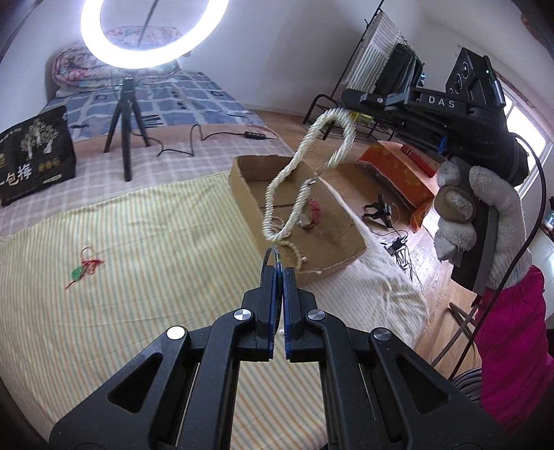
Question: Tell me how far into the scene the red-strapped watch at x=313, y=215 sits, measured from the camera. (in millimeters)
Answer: I'd say 375 millimeters.

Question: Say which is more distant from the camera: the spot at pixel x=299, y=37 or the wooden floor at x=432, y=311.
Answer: Probably the spot at pixel x=299, y=37.

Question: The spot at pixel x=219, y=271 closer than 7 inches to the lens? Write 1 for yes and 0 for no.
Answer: 0

